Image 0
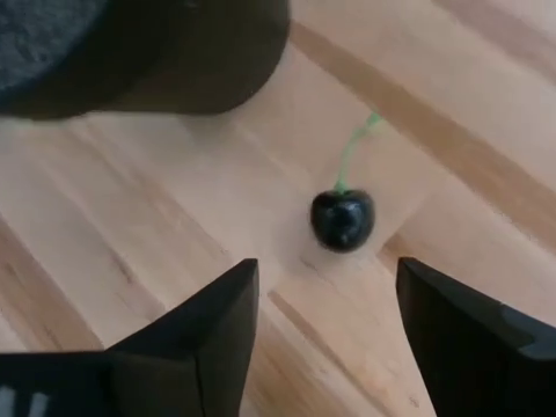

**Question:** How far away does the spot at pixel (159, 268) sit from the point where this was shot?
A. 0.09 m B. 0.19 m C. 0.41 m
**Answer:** B. 0.19 m

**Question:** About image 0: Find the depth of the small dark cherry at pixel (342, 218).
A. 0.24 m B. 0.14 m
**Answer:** B. 0.14 m

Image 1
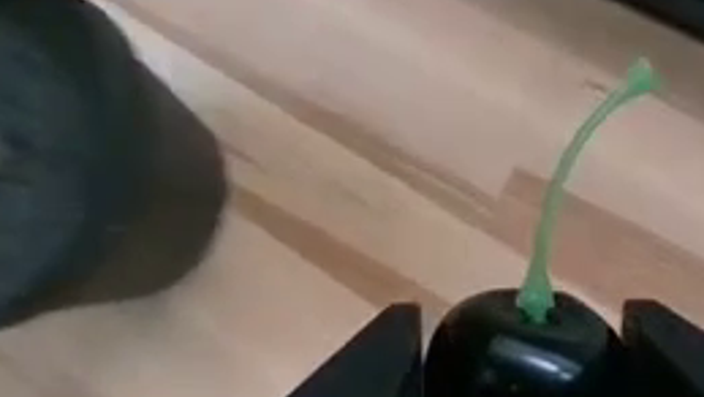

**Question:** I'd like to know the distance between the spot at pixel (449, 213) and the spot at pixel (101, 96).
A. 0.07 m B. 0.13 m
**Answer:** B. 0.13 m

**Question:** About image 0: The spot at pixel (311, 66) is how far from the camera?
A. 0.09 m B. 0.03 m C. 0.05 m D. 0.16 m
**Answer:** D. 0.16 m

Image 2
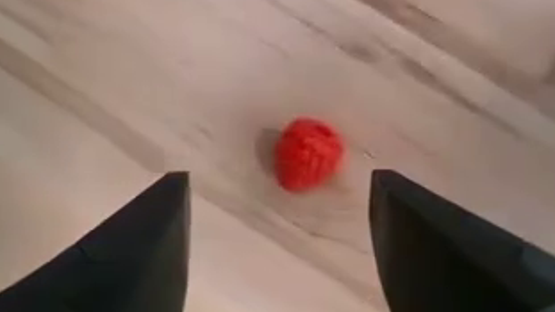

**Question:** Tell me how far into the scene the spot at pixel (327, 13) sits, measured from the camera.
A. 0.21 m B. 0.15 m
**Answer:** A. 0.21 m

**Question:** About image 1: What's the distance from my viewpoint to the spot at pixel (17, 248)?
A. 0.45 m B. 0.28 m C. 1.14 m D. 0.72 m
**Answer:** B. 0.28 m

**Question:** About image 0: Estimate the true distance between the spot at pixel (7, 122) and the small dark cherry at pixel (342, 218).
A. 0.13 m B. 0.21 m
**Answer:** B. 0.21 m

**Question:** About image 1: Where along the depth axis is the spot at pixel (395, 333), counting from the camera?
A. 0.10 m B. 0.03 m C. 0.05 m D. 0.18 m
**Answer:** A. 0.10 m

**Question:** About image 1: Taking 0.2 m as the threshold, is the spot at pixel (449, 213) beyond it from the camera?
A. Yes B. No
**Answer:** A. Yes

